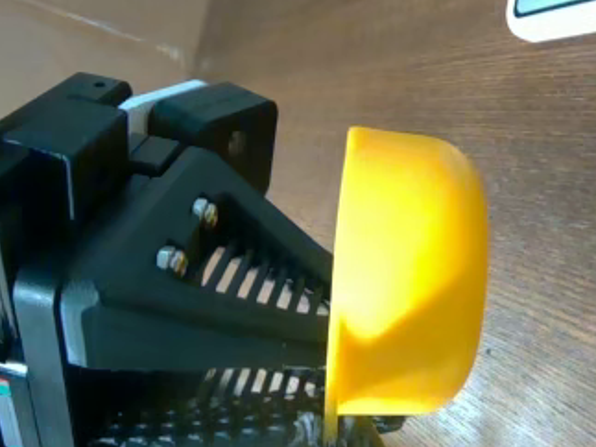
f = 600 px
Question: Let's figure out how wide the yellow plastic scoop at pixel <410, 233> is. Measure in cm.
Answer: About 2.5 centimetres.

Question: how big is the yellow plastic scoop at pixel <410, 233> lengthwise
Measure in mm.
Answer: About 48 millimetres.

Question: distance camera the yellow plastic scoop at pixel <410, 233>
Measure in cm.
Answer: About 9.5 centimetres.

